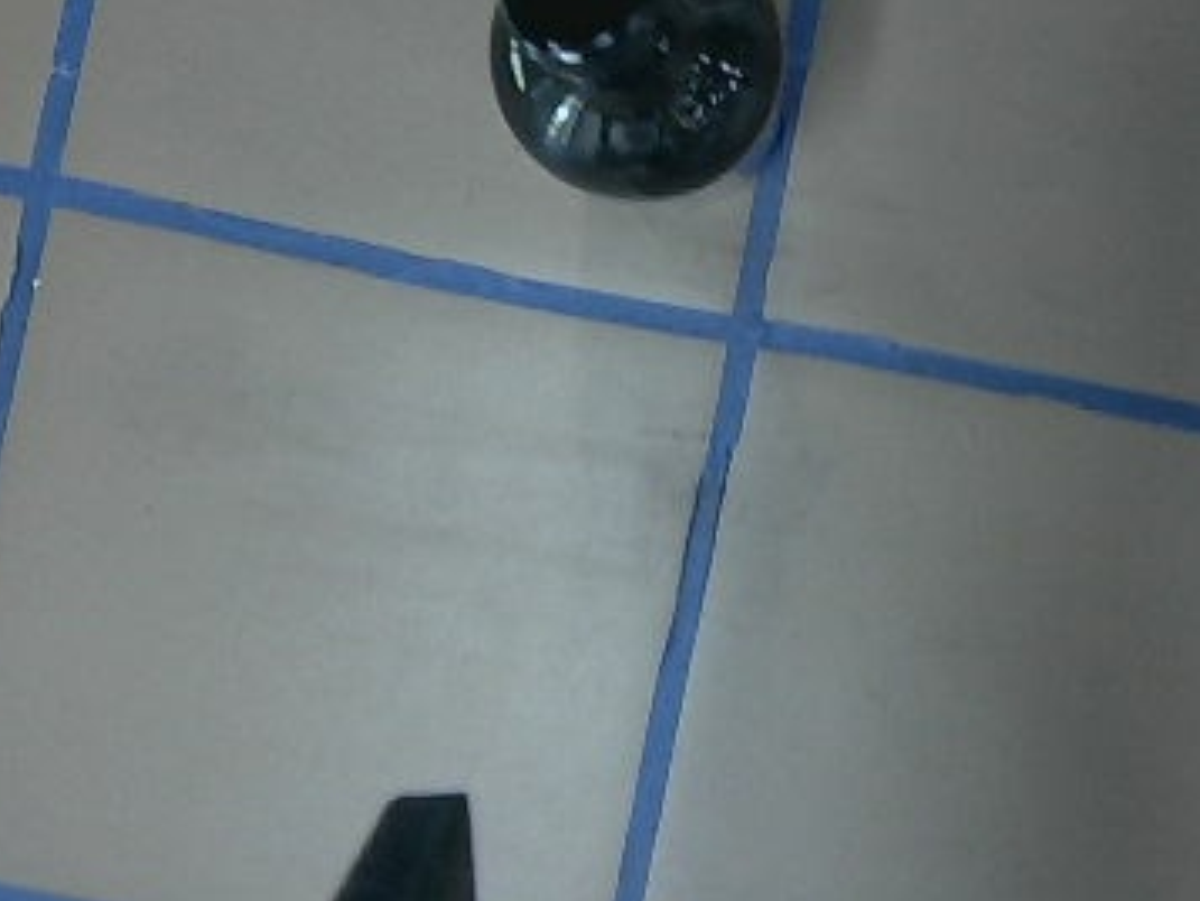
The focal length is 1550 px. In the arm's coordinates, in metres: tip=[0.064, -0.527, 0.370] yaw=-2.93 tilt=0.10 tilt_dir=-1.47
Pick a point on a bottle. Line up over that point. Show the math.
Bottle: at (667, 95)
Going straight down, the gripper lands at: (842, 429)
Error right in the picture ≈ -0.045 m
Error up in the picture ≈ 0.098 m
Picture right, in the arm's axes = (cos(yaw), sin(yaw)) = (cos(-2.93), sin(-2.93)) = (-0.978, -0.210)
Picture up, in the arm's axes = (-sin(yaw), cos(yaw)) = (0.210, -0.978)
Move = error right · picture right + error up · picture up = -0.045 · (-0.978, -0.210) + 0.098 · (0.210, -0.978) = (0.065, -0.086) m
Goal = tip + move = (0.064, -0.527) + (0.065, -0.086) = (0.129, -0.613) m
Length of the move = √(0.065² + (-0.086)²) = 0.108 m
Lined up already (within 0.02 m)? 0.108 ≥ 0.02, so no
